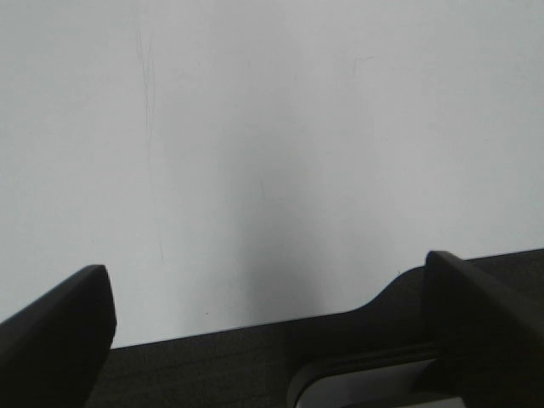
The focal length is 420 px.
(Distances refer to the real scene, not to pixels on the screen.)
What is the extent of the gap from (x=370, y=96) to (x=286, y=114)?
0.071m

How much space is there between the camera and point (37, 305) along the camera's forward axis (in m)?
0.094

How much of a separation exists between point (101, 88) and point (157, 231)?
0.125m

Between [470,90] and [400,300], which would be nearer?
[400,300]

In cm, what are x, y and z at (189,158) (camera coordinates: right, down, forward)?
(-6.4, -2.1, 32.8)

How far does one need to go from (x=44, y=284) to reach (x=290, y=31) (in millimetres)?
273

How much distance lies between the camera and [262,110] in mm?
338

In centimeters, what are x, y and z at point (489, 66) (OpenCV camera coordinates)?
(18.2, -9.9, 35.2)

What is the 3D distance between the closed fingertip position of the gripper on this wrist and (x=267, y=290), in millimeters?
193

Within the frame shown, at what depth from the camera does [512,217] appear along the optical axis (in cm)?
32.7

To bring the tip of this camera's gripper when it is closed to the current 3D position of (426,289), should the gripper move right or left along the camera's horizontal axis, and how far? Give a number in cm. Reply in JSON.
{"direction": "right", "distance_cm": 4.4}

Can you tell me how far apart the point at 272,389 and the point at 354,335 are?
0.228 ft

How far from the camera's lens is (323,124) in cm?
33.7

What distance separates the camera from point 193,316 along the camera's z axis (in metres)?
0.303

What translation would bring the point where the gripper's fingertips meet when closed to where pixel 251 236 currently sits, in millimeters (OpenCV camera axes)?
(-14, 7, 196)

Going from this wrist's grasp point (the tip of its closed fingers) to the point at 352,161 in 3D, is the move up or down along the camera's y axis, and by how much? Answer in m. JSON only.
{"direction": "up", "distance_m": 0.050}

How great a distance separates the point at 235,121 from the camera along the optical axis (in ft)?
1.101

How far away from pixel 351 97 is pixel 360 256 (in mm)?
128

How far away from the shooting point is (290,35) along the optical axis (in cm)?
35.3

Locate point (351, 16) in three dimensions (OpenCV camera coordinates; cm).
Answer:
(6.9, -14.3, 35.7)

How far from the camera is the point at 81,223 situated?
0.316 meters

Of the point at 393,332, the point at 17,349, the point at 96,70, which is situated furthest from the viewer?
the point at 96,70

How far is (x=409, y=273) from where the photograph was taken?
12.42 inches

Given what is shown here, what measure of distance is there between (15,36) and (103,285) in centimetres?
31.9

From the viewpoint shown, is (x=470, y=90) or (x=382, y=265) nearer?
(x=382, y=265)

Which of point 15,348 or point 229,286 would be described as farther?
point 229,286

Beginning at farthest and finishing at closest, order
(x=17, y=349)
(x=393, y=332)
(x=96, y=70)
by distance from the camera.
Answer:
(x=96, y=70), (x=393, y=332), (x=17, y=349)
